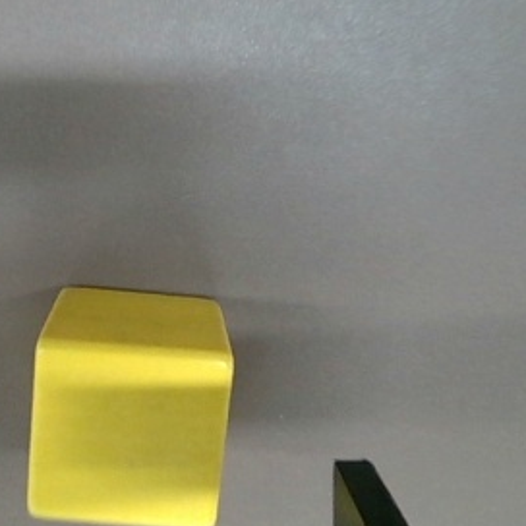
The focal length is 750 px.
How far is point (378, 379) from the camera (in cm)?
23.8
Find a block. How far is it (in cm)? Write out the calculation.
Pixel: (130, 412)
Endpoints: (120, 524), (140, 293)
Size in pixels = √((140 - 120)² + (524 - 293)²) = 232 px
Physical size ≈ 6.4 cm
Depth = focal length · physical size / size in pixels = 750 · 6.4 / 232 = 20.7 cm
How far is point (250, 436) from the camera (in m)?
0.24
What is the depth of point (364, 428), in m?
0.24
